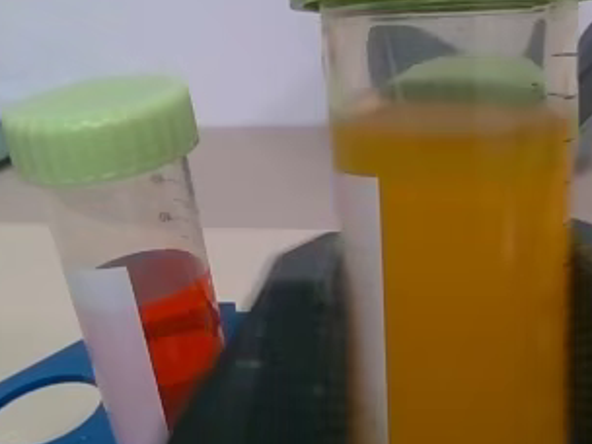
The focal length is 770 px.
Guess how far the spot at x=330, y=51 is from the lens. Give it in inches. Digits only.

3.2

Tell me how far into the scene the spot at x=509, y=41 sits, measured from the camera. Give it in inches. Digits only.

2.8

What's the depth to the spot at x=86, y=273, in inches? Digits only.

5.9

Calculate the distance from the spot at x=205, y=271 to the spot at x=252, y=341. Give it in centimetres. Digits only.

9.4

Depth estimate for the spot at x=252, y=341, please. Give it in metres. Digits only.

0.073

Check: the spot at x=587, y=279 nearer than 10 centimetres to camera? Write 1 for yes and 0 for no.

1

